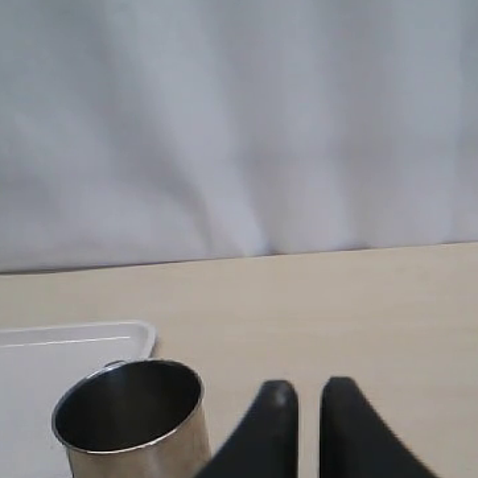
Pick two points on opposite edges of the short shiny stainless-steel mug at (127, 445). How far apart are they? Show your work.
Real size ≈ 7.2 cm
Edge pixels: (71, 466), (203, 418)
Size in the image = sqrt((203 - 71)^2 + (466 - 418)^2) = 140 px
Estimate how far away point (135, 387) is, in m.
0.401
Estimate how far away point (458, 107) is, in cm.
64.3
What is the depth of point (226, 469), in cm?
8.3
